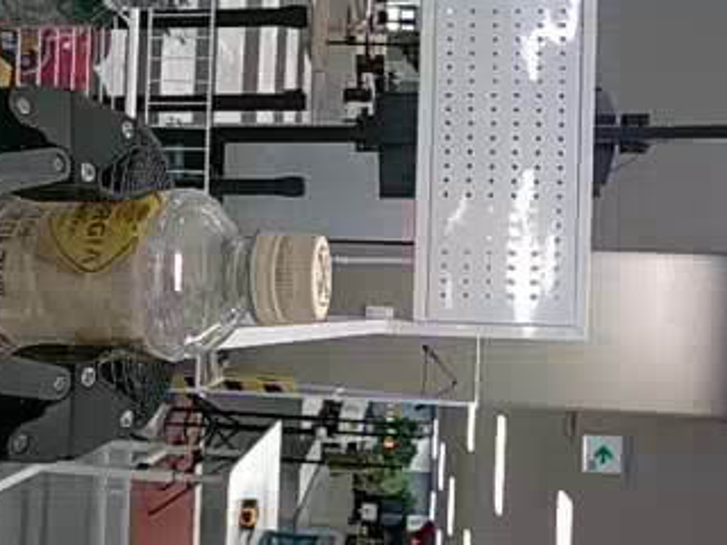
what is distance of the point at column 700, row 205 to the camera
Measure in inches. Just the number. 93.2
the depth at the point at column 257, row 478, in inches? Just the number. 61.5
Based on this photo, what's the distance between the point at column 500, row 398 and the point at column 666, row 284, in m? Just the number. 0.850
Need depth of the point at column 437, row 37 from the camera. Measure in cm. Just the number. 55.6
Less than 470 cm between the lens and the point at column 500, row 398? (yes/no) Yes.
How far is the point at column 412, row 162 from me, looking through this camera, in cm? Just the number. 153.8
